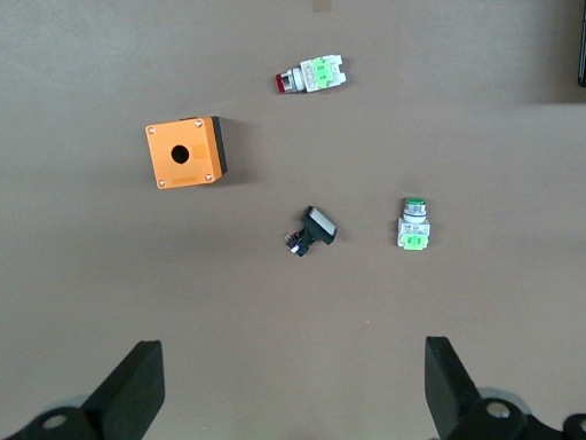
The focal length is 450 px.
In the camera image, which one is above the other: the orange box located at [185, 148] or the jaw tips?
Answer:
The orange box located at [185, 148] appears above the jaw tips in the camera image.
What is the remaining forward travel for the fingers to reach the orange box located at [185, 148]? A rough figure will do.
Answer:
Roughly 0.37 m ahead of the tips.
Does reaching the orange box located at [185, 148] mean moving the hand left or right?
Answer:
Left.
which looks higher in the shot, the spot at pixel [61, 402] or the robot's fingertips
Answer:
The robot's fingertips are higher in the shot.
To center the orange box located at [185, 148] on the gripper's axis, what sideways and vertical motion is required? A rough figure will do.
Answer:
You'd move 0.15 m left and 0.07 m up.
